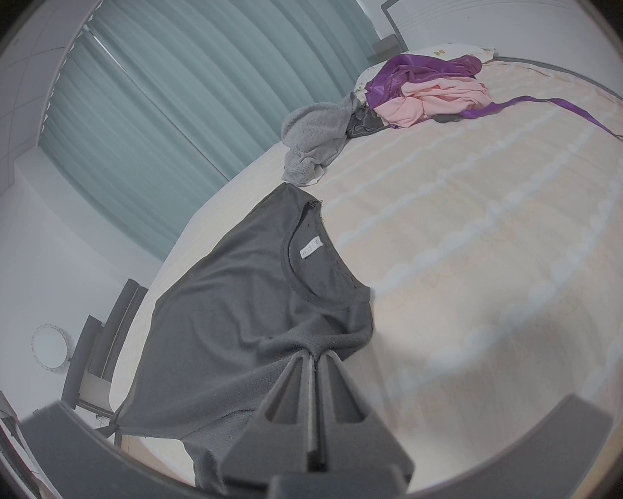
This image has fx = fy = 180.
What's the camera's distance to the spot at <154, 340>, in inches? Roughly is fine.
Approximately 13 inches.
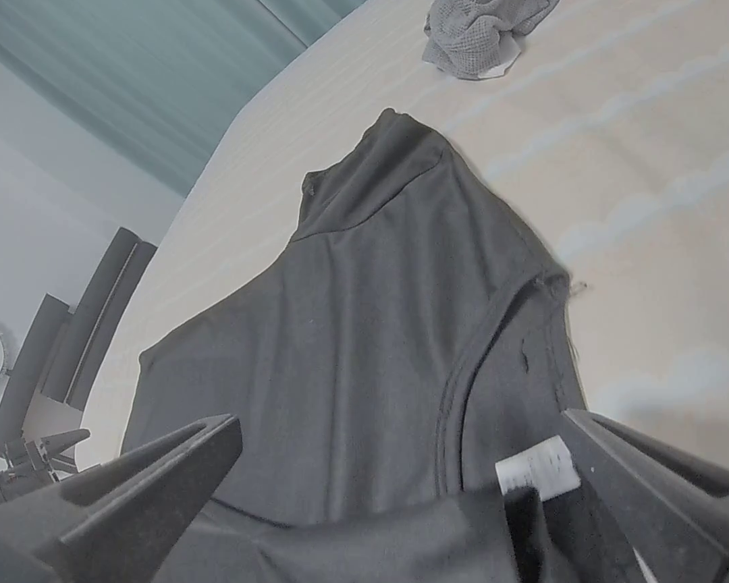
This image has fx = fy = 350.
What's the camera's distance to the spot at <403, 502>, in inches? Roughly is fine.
Approximately 6 inches.
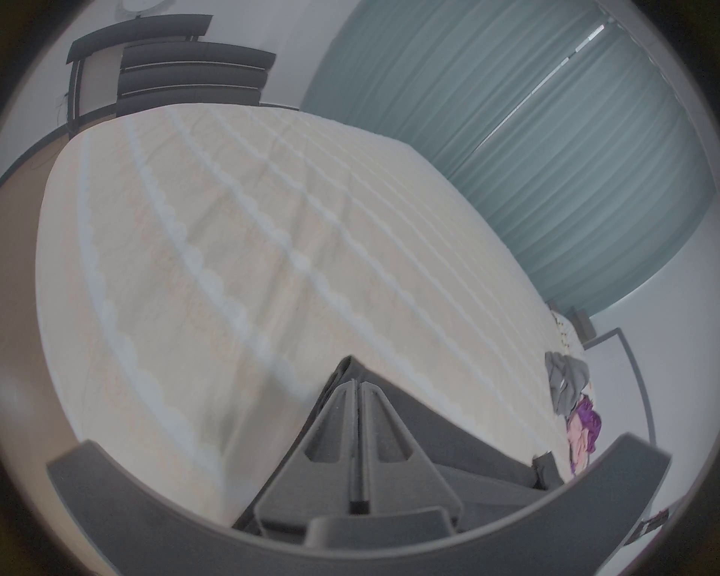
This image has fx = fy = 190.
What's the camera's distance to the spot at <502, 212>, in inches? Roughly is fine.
Approximately 46 inches.
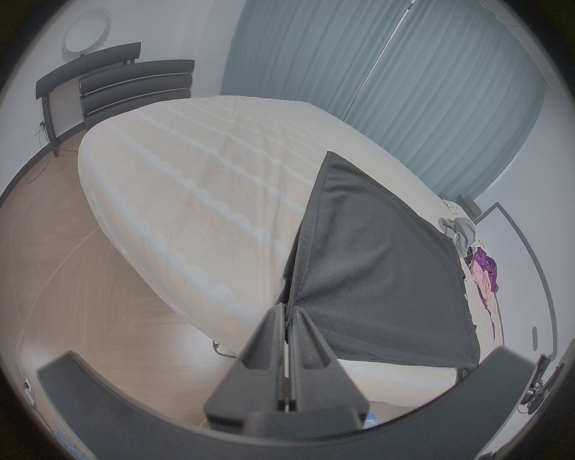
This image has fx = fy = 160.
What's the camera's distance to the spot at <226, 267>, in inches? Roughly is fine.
Approximately 6 inches.
